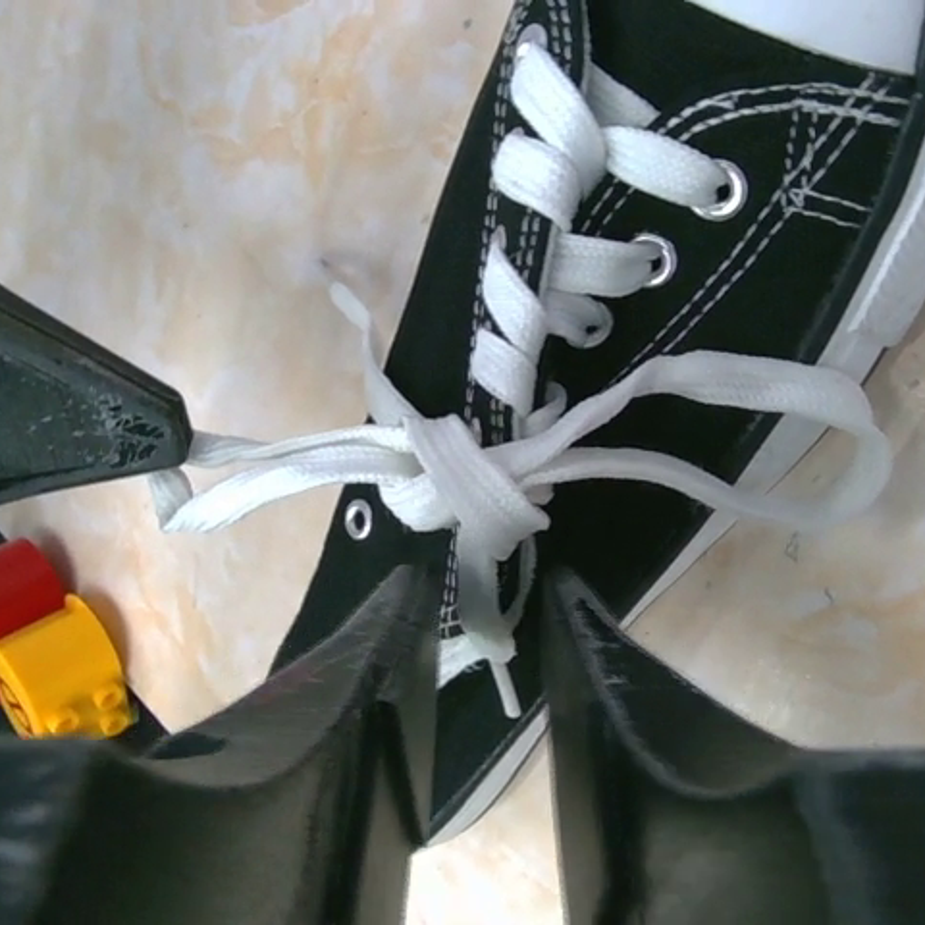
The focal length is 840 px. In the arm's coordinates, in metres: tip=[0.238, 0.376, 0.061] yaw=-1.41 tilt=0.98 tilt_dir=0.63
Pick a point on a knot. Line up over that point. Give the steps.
Knot: pixel (463, 492)
Where the gripper would land: (484, 582)
Error right in the image: about 0.006 m (measured parallel to the ground, though from here the point appears left of the landing spot)
Error up in the image: about 0.017 m
Image right, in the arm's axes = (cos(yaw), sin(yaw)) = (cos(-1.41), sin(-1.41)) = (0.160, -0.987)
Image up, in the arm's axes = (-sin(yaw), cos(yaw)) = (0.987, 0.160)
Move = error right * image right + error up * image up = 0.006 * (0.160, -0.987) + 0.017 * (0.987, 0.160) = (0.018, -0.003) m
Goal = tip + move = (0.238, 0.376) + (0.018, -0.003) = (0.256, 0.373) m
Distance to move = sqrt(0.018^2 + (-0.003)^2) = 0.018 m
Lined up already (within 0.02 m)? 0.018 < 0.02, so yes
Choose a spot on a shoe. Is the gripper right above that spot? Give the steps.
Shoe: pixel (725, 153)
Where the gripper would land: (484, 582)
Error right in the image: about 0.041 m
Error up in the image: about 0.071 m
Image right, in the arm's axes = (cos(yaw), sin(yaw)) = (cos(-1.41), sin(-1.41)) = (0.160, -0.987)
Image up, in the arm's axes = (-sin(yaw), cos(yaw)) = (0.987, 0.160)
Move = error right * image right + error up * image up = 0.041 * (0.160, -0.987) + 0.071 * (0.987, 0.160) = (0.077, -0.029) m
Goal = tip + move = (0.238, 0.376) + (0.077, -0.029) = (0.315, 0.347) m
Distance to move = sqrt(0.077^2 + (-0.029)^2) = 0.082 m
Lined up (within 0.02 m)? 0.082 >= 0.02, so no
